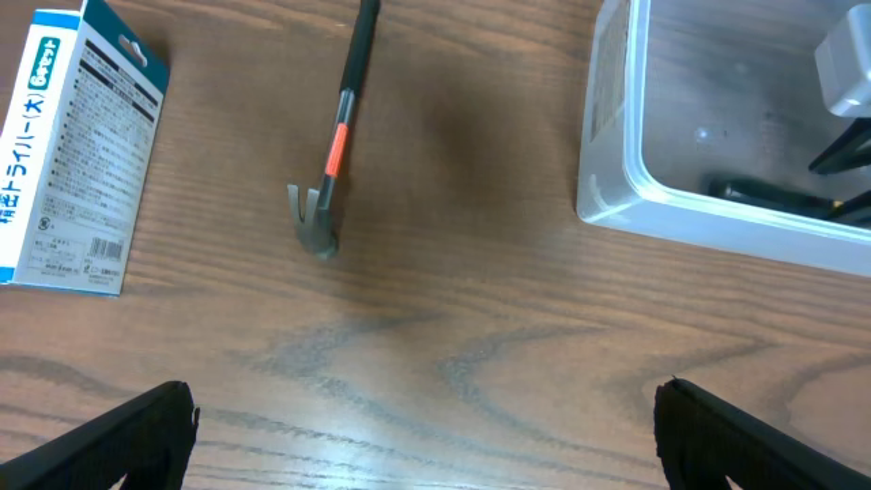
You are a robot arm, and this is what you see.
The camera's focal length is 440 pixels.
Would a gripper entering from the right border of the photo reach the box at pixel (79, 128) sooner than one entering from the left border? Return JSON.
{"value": "no"}

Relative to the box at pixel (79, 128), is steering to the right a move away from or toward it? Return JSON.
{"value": "away from"}

